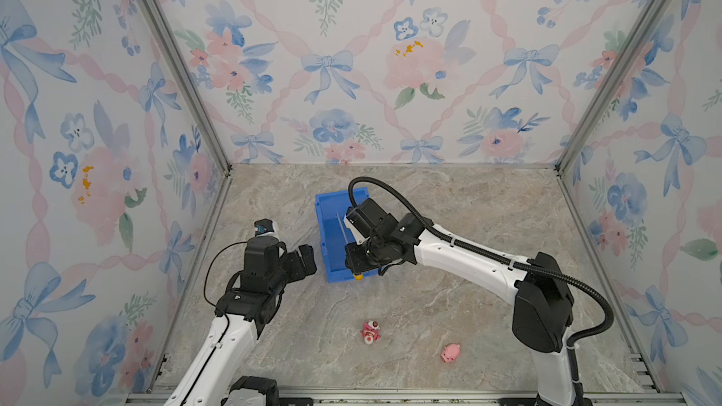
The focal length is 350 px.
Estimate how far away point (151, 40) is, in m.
0.870
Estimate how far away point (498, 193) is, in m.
1.154
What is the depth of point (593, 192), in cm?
109.1
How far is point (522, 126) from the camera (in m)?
1.144
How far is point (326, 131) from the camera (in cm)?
115.3
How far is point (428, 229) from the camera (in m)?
0.596
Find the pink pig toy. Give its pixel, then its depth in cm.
(450, 352), 82.3 cm
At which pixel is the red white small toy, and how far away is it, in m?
(370, 332), 0.829 m
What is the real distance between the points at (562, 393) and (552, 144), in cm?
83.2
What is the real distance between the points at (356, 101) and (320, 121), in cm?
14.0
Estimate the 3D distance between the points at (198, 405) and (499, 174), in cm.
106.6
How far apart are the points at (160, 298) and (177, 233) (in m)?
0.186
